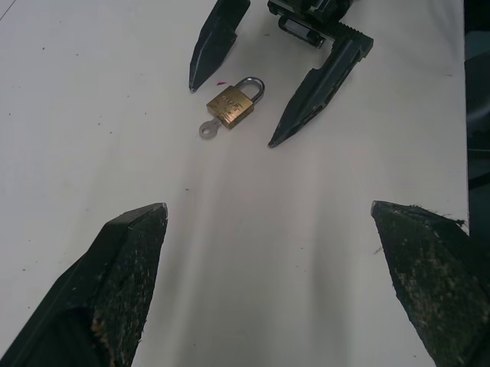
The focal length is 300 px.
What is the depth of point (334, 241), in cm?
16.7
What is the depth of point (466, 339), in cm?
6.1
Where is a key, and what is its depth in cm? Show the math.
Position in the image: (210, 128)
Edges: (201, 137), (218, 121)
Size in the image = √((218 - 201)² + (137 - 121)²) = 23 px
Physical size ≈ 1.6 cm
Distance from the camera = focal length × physical size / size in the image = 300 × 1.6 / 23 = 20.9 cm
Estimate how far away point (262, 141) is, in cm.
19.4
